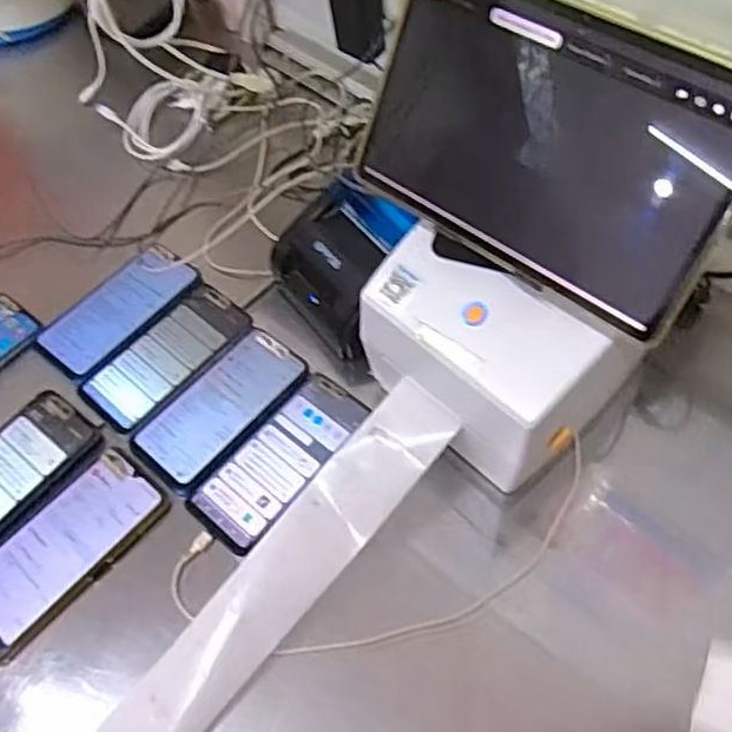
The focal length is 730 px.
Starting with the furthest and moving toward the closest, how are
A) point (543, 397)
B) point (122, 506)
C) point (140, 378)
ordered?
point (140, 378) > point (122, 506) > point (543, 397)

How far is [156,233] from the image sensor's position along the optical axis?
777 mm

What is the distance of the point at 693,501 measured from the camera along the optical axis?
1.040m

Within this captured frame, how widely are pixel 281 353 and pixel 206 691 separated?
0.290 meters

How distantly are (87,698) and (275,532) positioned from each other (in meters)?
0.184

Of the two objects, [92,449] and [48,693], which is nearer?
[48,693]

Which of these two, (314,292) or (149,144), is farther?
(149,144)

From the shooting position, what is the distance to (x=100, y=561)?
1.936 ft

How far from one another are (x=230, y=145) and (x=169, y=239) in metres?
0.168

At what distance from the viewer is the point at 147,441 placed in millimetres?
647

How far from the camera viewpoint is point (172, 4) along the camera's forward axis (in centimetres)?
91.4

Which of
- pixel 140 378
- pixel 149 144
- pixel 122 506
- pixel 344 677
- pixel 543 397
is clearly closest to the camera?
pixel 543 397

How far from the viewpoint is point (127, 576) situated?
59.1 centimetres

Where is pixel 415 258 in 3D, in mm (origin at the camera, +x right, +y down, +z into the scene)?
(37, -81, 543)

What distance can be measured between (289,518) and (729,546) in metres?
0.755

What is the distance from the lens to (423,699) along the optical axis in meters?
0.536

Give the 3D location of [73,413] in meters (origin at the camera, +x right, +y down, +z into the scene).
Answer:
(-0.263, 0.042, 0.662)

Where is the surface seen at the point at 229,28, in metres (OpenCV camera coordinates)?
(-0.182, -0.448, 0.947)

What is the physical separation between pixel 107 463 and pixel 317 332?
221 mm

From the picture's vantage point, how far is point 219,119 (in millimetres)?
857

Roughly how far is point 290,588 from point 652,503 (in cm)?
75.1

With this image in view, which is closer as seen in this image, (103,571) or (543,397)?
(543,397)

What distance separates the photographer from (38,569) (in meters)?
0.583
